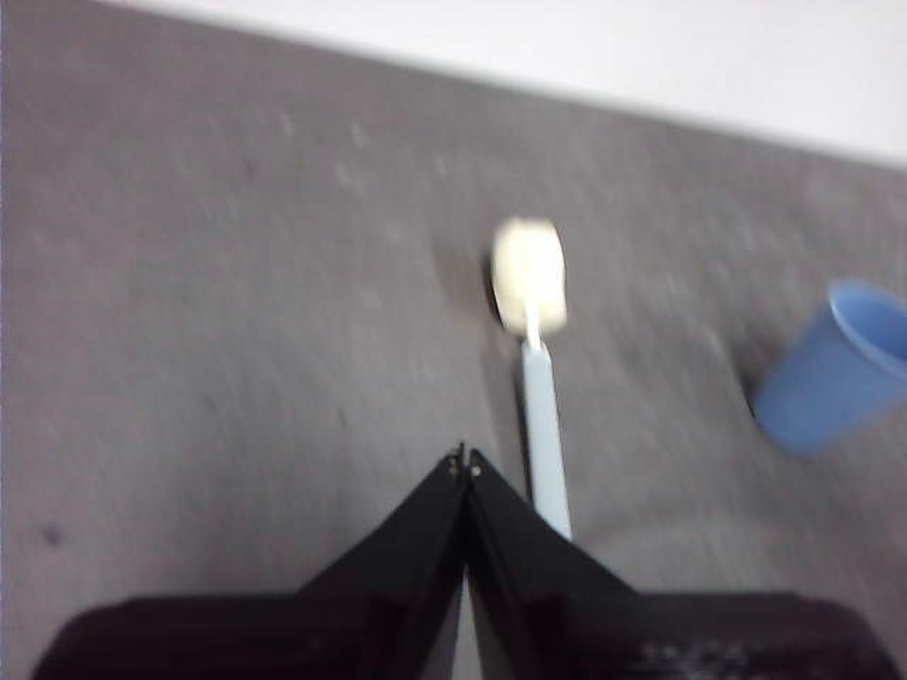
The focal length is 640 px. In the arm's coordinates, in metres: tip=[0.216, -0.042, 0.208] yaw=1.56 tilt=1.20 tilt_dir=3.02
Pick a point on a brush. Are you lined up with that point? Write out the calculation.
Brush: at (539, 369)
Spot straight below the gripper: below the picture
Gap right in the picture: about 0.098 m
Gap up in the picture: about 0.218 m
Picture right, in the arm's axes = (cos(yaw), sin(yaw)) = (cos(1.56), sin(1.56)) = (0.011, 1.000)
Picture up, in the arm's axes = (-sin(yaw), cos(yaw)) = (-1.000, 0.011)
Move = gap right * picture right + gap up * picture up = 0.098 * (0.011, 1.000) + 0.218 * (-1.000, 0.011) = (-0.217, 0.100) m
Target = tip + move = (0.216, -0.042) + (-0.217, 0.100) = (-0.001, 0.058) m
Distance to move = sqrt((-0.217)^2 + 0.100^2) = 0.239 m
Lined up (within 0.02 m)? 0.239 >= 0.02, so no
